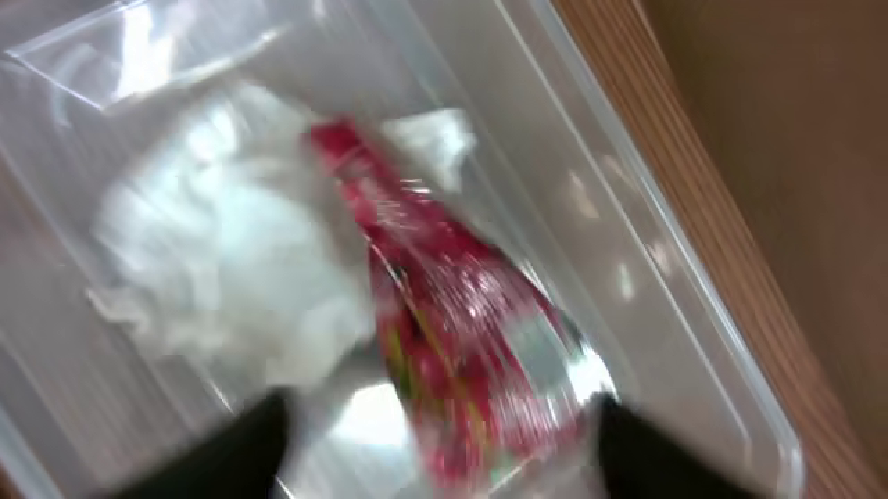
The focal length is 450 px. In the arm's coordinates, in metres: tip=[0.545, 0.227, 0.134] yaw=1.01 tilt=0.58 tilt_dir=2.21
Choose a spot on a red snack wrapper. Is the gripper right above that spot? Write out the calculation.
Red snack wrapper: at (444, 333)
Going straight down, the gripper lands at: (389, 350)
Offset right in the image ≈ 0.019 m
Offset up in the image ≈ 0.009 m
Image right, in the arm's axes = (cos(yaw), sin(yaw)) = (cos(1.01), sin(1.01)) = (0.532, 0.847)
Image up, in the arm's axes = (-sin(yaw), cos(yaw)) = (-0.847, 0.532)
Move = offset right · image right + offset up · image up = 0.019 · (0.532, 0.847) + 0.009 · (-0.847, 0.532) = (0.002, 0.021) m
Goal = tip + move = (0.545, 0.227) + (0.002, 0.021) = (0.547, 0.248) m
Length of the move = √(0.002² + 0.021²) = 0.021 m
Lined up (within 0.02 m)? 0.021 ≥ 0.02, so no
